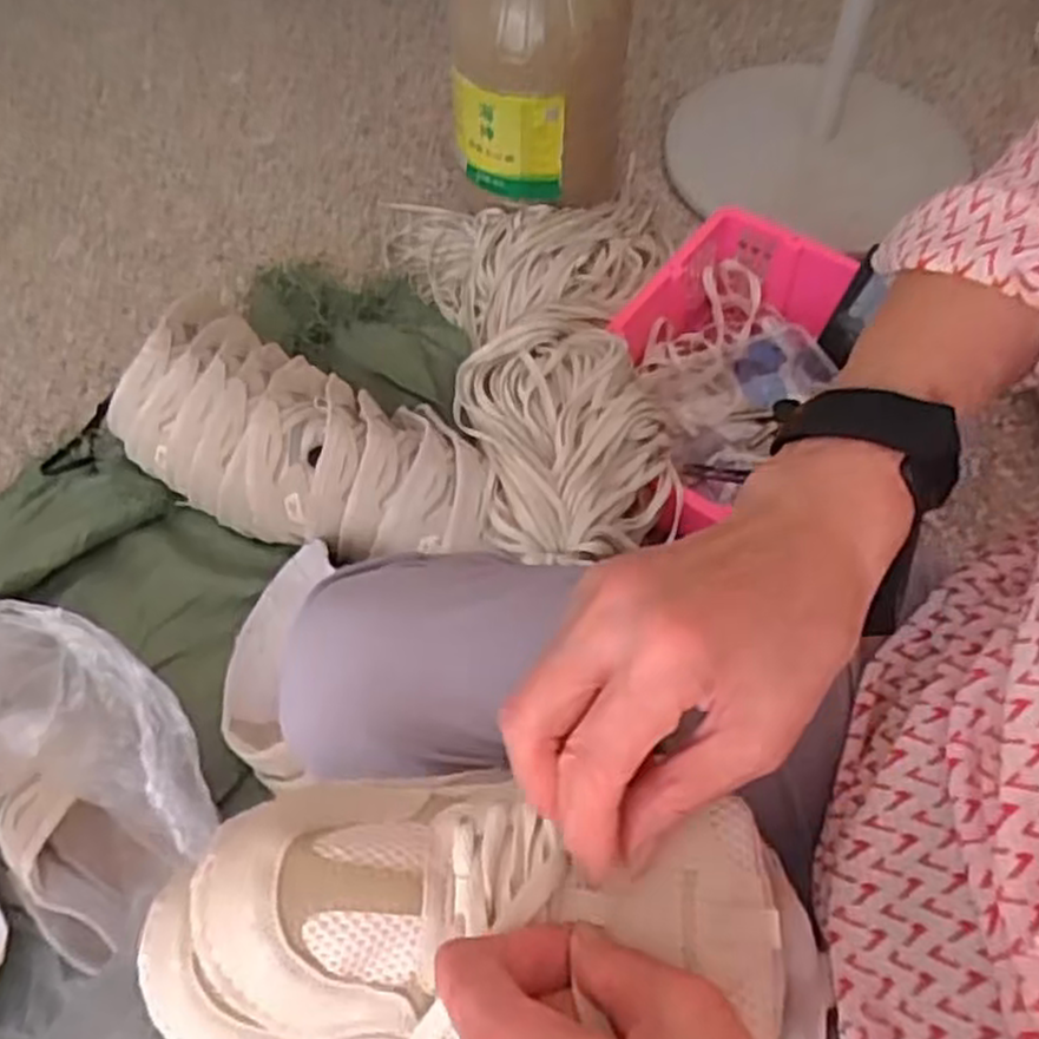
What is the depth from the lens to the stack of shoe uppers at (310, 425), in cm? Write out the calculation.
Edge pixels: (131, 361), (477, 547)
True span across the line of sight ≈ 37.9 cm
Span in pixels = √((477 − 131)² + (547 − 361)²) = 393 px
Focal length ≈ 920 px
Depth = focal length × true span ÷ span in pixels = 920 × 37.9 ÷ 393 = 88.7 cm
